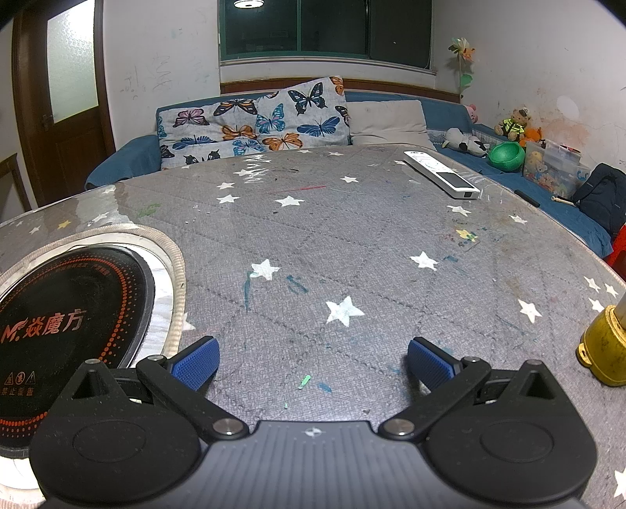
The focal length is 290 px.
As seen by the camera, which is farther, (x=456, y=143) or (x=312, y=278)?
(x=456, y=143)

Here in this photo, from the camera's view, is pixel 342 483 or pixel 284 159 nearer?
pixel 342 483

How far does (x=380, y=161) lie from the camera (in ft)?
1.413

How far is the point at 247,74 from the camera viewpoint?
5.893ft

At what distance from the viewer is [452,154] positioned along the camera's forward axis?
1.649m

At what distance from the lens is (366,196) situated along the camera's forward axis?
0.319 meters

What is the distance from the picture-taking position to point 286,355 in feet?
0.497

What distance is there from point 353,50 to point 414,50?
0.673 metres

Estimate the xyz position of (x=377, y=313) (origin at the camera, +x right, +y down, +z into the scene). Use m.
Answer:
(0.040, 0.026, 0.176)

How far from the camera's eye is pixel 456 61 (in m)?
1.920

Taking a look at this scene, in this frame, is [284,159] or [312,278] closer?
[312,278]

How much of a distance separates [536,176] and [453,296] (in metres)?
1.792

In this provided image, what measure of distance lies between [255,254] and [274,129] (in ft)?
5.029

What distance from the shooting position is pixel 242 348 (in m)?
0.155

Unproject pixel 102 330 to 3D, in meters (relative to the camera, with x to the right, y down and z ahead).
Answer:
(-0.150, 0.042, 0.164)

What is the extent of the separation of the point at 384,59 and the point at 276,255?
115.22 inches

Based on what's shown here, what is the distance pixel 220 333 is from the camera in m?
0.162

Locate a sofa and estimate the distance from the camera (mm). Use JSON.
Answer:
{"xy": [129, 161], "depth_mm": 1038}
